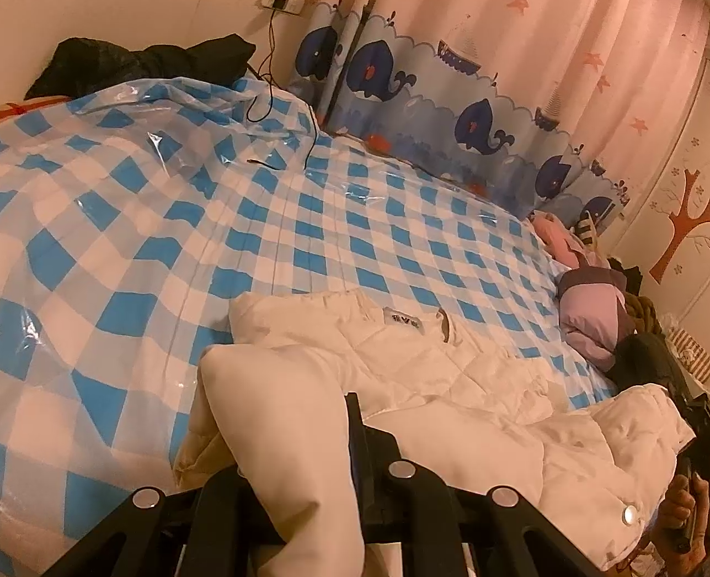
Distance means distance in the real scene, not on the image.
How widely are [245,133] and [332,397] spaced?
28.65 inches

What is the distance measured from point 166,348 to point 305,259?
0.29 m

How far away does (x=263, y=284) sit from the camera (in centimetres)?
45.0

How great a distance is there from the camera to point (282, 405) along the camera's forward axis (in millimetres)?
78

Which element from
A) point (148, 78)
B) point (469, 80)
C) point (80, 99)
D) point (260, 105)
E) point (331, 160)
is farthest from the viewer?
point (469, 80)

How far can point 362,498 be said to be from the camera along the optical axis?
0.07 meters

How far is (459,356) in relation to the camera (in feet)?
1.28

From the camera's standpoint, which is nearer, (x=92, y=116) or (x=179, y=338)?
(x=179, y=338)

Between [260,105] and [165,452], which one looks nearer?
[165,452]

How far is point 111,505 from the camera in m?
0.16

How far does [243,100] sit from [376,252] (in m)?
0.45

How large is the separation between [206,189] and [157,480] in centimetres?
49.2

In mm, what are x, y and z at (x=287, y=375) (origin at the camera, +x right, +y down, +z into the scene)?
(-18, 23, 87)

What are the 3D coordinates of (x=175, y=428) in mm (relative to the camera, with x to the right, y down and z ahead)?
(-148, 115, 236)

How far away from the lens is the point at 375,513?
0.221 ft

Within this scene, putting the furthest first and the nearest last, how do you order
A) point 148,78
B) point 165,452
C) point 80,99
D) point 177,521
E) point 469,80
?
point 469,80 > point 148,78 > point 80,99 > point 165,452 > point 177,521

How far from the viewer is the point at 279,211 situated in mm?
643

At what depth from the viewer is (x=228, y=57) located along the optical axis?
0.60m

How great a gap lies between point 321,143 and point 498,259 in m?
0.61

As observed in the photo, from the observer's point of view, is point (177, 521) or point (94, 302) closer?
point (177, 521)

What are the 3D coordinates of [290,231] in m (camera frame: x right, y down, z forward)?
(-0.115, -0.104, 0.601)

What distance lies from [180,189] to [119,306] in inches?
11.12

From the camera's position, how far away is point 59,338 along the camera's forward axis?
8.25 inches
